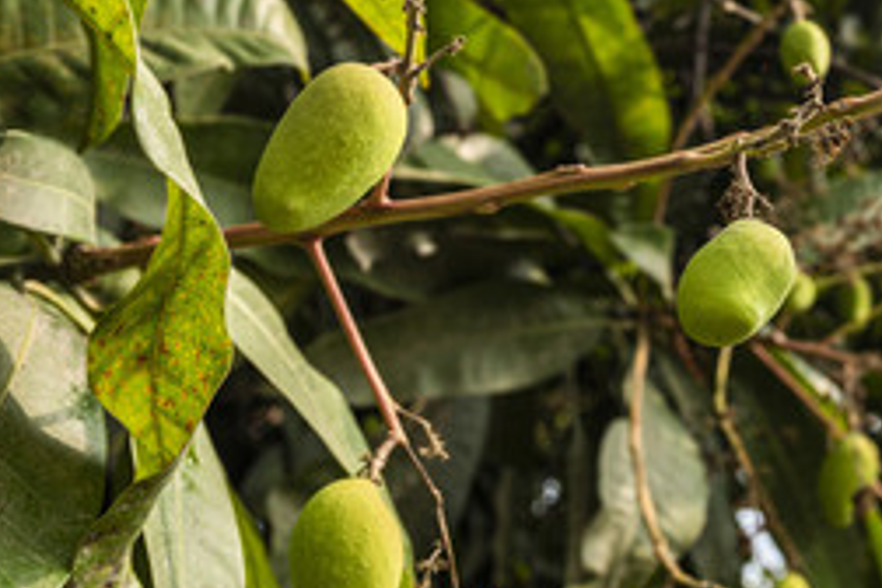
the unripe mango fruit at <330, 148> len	3.7 centimetres
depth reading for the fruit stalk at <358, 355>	34.8 centimetres
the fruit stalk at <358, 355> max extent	4.7 centimetres
